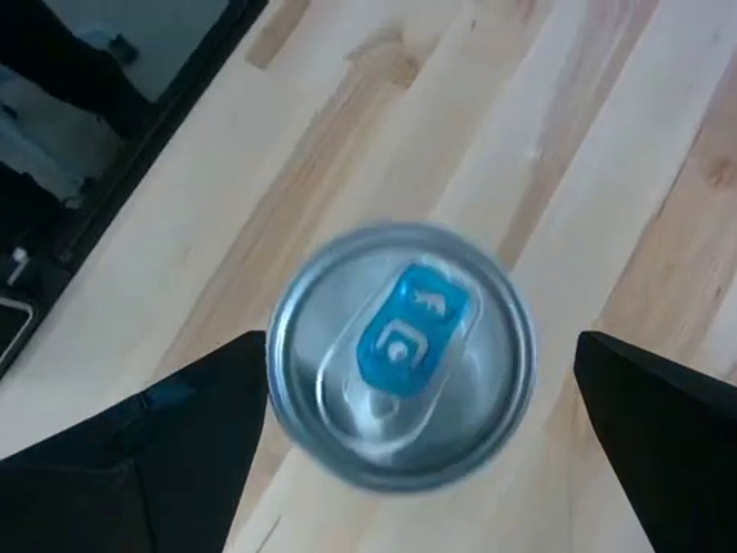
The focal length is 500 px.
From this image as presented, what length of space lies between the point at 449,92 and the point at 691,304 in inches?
6.05

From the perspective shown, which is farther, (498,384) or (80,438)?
(498,384)

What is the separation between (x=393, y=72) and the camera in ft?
0.863

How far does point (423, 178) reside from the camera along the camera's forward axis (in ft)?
0.810

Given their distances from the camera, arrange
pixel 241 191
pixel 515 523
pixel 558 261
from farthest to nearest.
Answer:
pixel 241 191 → pixel 558 261 → pixel 515 523

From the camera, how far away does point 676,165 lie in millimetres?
232

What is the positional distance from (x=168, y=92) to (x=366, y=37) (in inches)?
4.41

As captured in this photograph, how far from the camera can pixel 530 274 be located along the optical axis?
229 millimetres

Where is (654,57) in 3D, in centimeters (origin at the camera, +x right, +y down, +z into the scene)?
(14.6, -11.1, 24.7)

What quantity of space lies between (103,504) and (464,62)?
259mm

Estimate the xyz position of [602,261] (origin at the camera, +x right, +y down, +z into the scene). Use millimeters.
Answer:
(108, -7, 226)

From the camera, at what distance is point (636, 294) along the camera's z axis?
22.1 centimetres

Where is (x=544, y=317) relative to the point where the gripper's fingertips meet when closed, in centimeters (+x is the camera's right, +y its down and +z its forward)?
(6.4, 0.0, 11.5)

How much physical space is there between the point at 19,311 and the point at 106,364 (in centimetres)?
4.5

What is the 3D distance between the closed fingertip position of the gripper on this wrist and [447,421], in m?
0.017

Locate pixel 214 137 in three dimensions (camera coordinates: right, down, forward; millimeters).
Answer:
(-81, -73, 267)

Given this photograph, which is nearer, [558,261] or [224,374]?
[224,374]

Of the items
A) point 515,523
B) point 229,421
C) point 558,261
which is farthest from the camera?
point 558,261

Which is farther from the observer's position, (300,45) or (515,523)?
(300,45)

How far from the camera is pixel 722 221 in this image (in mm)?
223

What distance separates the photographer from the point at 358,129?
258 mm

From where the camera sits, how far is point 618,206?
231 mm

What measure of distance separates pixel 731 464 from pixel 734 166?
0.221m

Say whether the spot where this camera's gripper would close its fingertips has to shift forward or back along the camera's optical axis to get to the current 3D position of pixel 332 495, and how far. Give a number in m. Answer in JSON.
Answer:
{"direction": "forward", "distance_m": 0.110}

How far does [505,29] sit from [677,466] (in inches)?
9.71

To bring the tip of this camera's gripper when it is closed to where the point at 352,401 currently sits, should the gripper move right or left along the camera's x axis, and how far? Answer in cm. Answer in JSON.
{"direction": "left", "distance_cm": 1.8}

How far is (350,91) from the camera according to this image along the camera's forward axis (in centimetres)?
26.3
